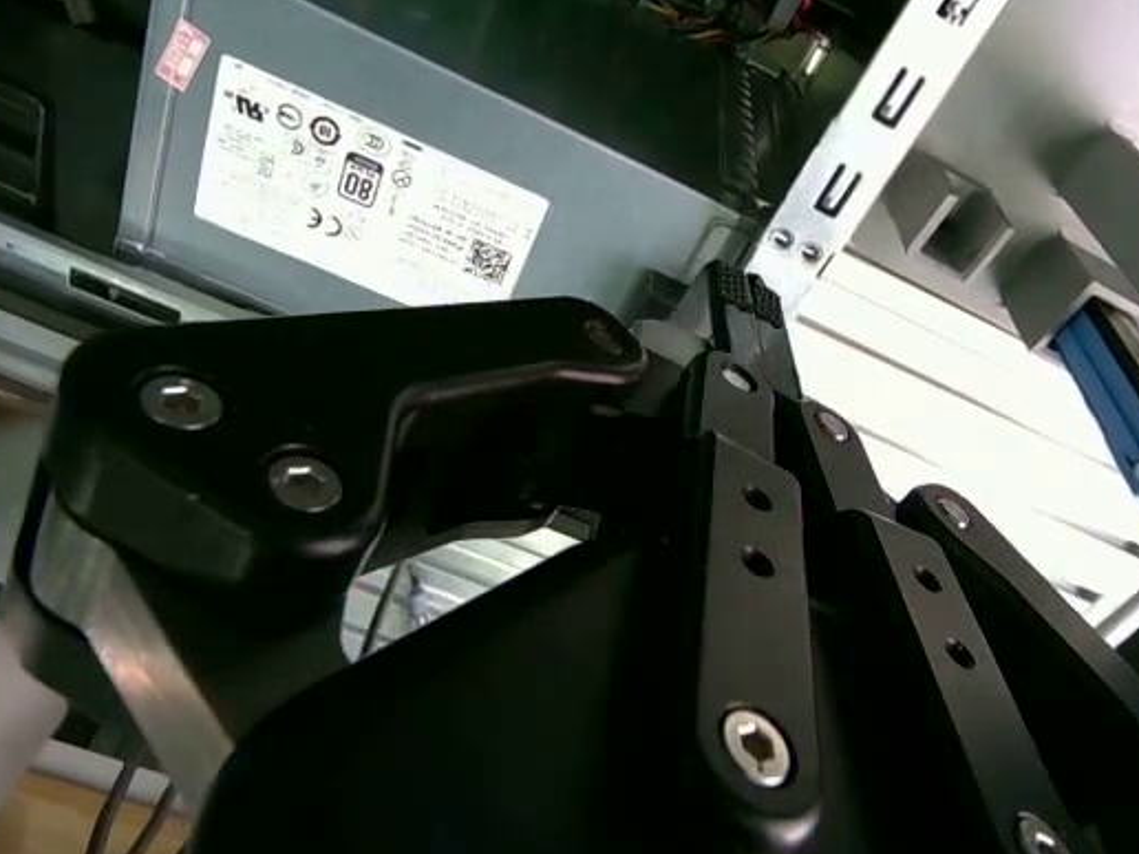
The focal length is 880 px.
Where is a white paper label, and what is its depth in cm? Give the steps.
Location: (307, 177)
Opposite edges: (207, 133), (520, 272)
Span in pixels = sqrt((520 - 207)**2 + (272 - 133)**2) = 342 px
True span ~ 7.7 cm
Distance from the camera = focal length * true span / span in pixels = 880 * 7.7 / 342 = 19.8 cm
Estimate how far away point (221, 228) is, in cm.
21.1
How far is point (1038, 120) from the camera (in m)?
0.34
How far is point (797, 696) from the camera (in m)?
0.07
